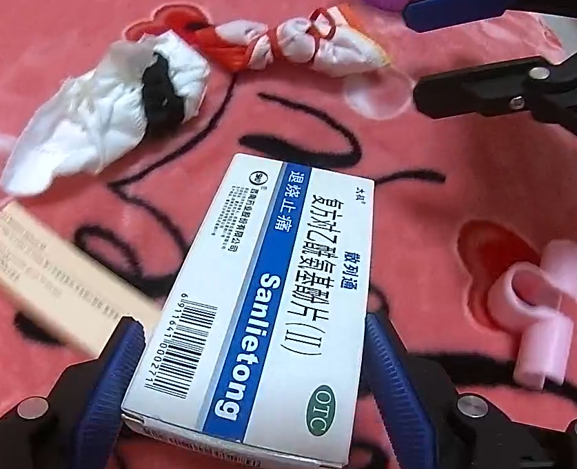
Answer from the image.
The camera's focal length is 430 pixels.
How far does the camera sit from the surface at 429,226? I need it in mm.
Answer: About 189 millimeters
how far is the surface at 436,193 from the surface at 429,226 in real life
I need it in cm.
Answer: About 1.9 centimeters
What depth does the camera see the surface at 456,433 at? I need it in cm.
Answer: About 7.3 centimeters
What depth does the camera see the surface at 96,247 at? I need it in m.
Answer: About 0.156 meters
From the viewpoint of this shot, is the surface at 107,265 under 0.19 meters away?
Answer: Yes
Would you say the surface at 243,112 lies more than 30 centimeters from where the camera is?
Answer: No
